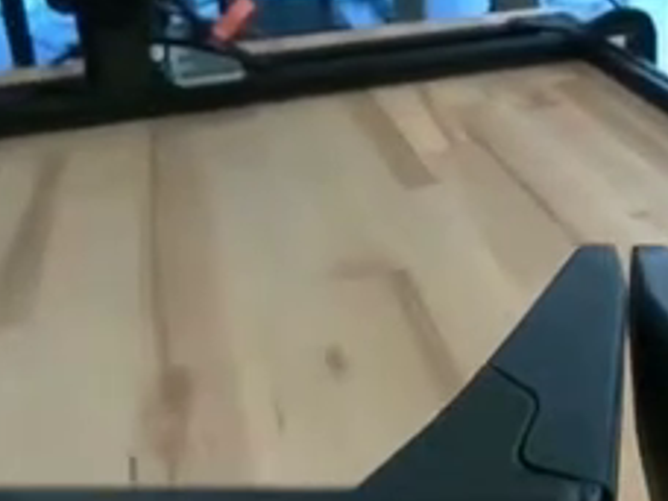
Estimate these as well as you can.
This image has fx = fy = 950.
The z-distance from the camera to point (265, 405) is 41.1 cm.
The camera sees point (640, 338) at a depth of 8.9 cm.
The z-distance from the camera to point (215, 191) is 61.1 cm.
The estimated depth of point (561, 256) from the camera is 48.6 cm.
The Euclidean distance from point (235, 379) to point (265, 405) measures 2.5 cm.
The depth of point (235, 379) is 43.1 cm.
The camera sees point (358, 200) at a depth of 57.8 cm.
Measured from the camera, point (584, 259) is 9.7 cm away.
